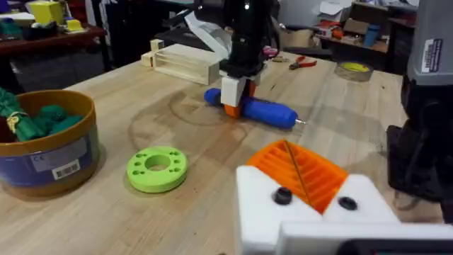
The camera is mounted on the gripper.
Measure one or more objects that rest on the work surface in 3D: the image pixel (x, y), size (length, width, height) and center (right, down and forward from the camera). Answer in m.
- green plastic ring: [140, 174], [0.084, 0.077, 0.021], [-0.102, 0.066, 0.382] m

